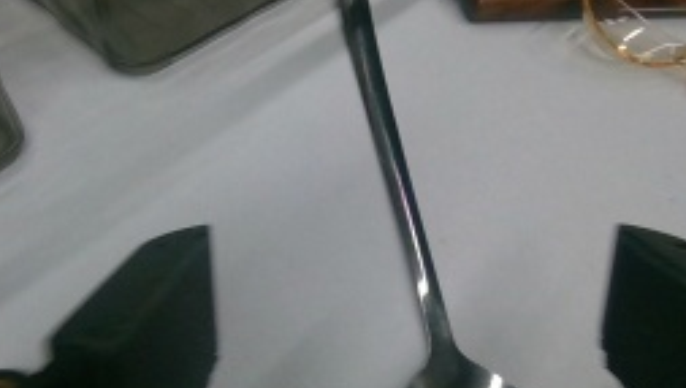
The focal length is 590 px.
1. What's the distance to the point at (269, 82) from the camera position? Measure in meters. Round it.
around 0.18 m
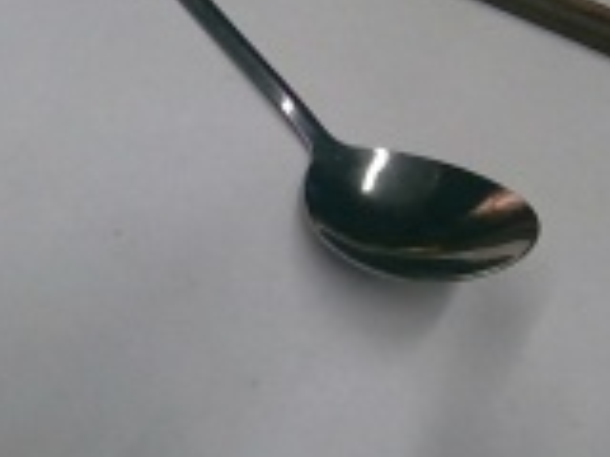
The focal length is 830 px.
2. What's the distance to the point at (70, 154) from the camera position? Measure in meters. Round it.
around 0.17 m
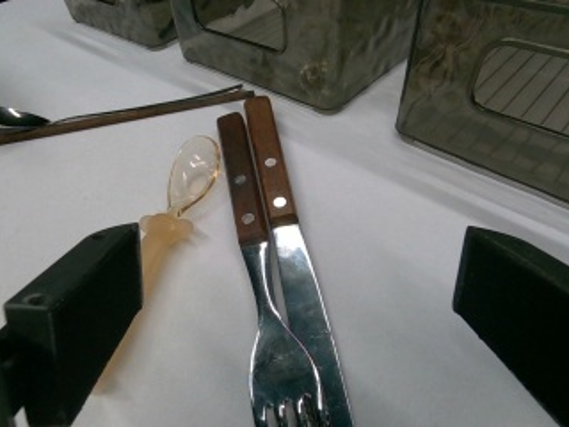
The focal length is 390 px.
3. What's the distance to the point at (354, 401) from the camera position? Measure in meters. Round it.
around 0.13 m
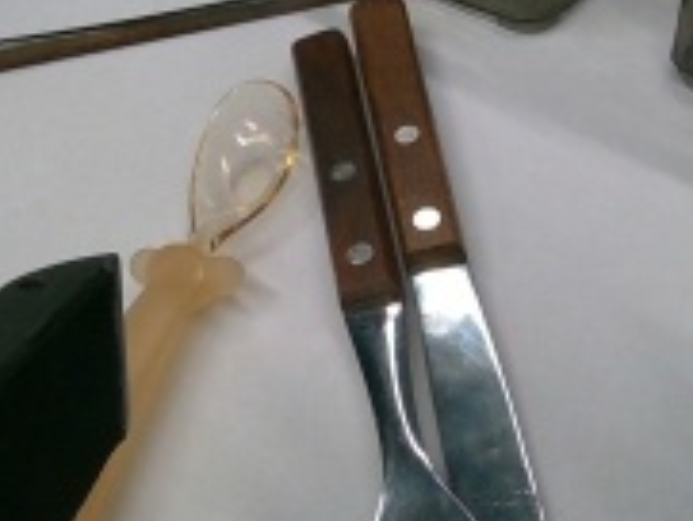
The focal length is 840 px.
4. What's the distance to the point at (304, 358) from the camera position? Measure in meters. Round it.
around 0.17 m
